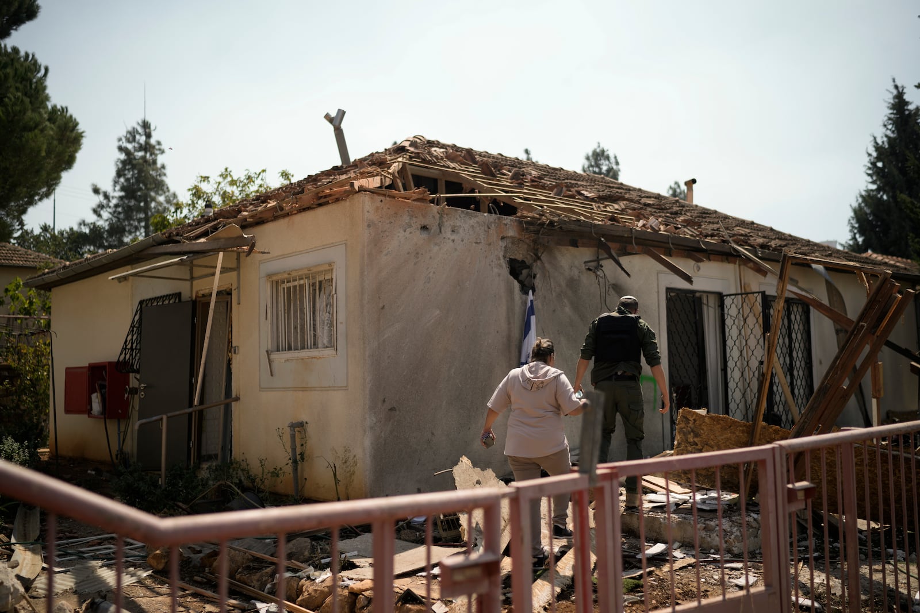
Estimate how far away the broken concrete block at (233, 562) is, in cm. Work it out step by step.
Edges: (213, 560), (251, 560)
Actual span ≈ 28.7 cm
Apparent span = 251 - 213 = 38 px
Focal length ≈ 740 px
Depth = focal length · actual span / apparent span = 740 · 28.7 / 38 = 558.9 cm
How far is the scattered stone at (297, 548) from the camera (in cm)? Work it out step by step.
Edges: (285, 549), (313, 549)
Actual span ≈ 20.9 cm
Apparent span = 313 - 285 = 28 px
Depth = focal length · actual span / apparent span = 740 · 20.9 / 28 = 552.4 cm
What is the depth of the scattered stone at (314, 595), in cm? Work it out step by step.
Edges: (299, 594), (331, 594)
Actual span ≈ 20.6 cm
Apparent span = 331 - 299 = 32 px
Depth = focal length · actual span / apparent span = 740 · 20.6 / 32 = 476.4 cm
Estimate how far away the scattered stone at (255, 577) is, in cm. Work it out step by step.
Edges: (234, 577), (274, 577)
Actual span ≈ 28.5 cm
Apparent span = 274 - 234 = 40 px
Depth = focal length · actual span / apparent span = 740 · 28.5 / 40 = 527.2 cm
